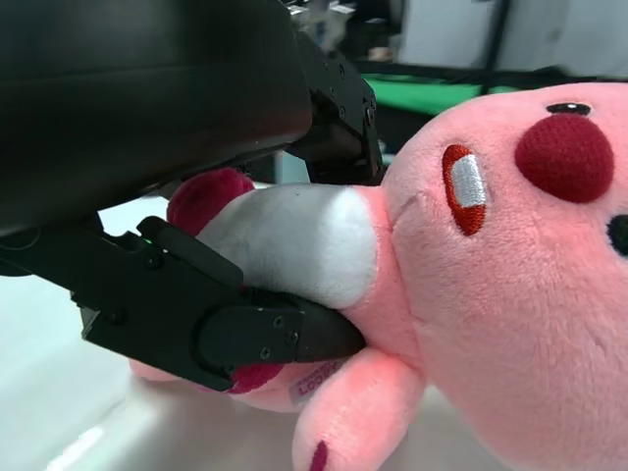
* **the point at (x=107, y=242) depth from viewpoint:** 0.073 m
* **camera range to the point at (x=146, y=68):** 0.061 m
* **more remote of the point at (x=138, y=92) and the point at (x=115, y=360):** the point at (x=115, y=360)
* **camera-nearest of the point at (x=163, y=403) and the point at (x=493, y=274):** the point at (x=493, y=274)
